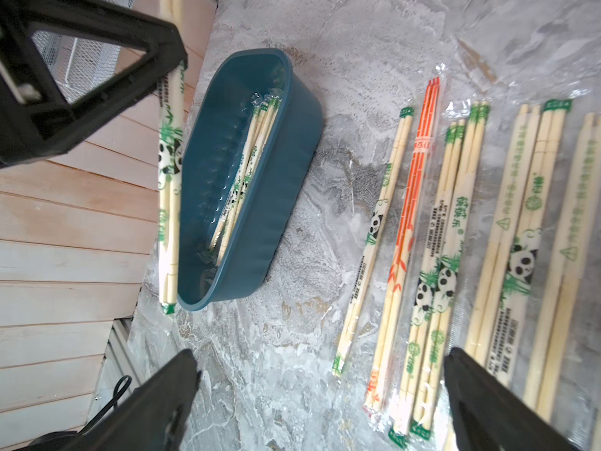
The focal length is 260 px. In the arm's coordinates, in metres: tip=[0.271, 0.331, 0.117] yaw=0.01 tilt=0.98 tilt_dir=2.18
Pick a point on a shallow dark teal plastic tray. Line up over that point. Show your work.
Shallow dark teal plastic tray: pixel (257, 70)
Spot straight below the gripper: (423, 337)
Gap right in the picture: about -0.145 m
Gap up in the picture: about 0.255 m
Picture right, in the arm's axes = (cos(yaw), sin(yaw)) = (cos(0.01), sin(0.01)) = (1.000, 0.010)
Picture up, in the arm's axes = (-sin(yaw), cos(yaw)) = (-0.010, 1.000)
Move = gap right * picture right + gap up * picture up = -0.145 * (1.000, 0.010) + 0.255 * (-0.010, 1.000) = (-0.148, 0.254) m
New position = tip + move = (0.271, 0.331) + (-0.148, 0.254) = (0.123, 0.585) m
Length of the move = sqrt((-0.148)^2 + 0.254^2) = 0.294 m
Lined up already (within 0.02 m)? 0.294 >= 0.02, so no
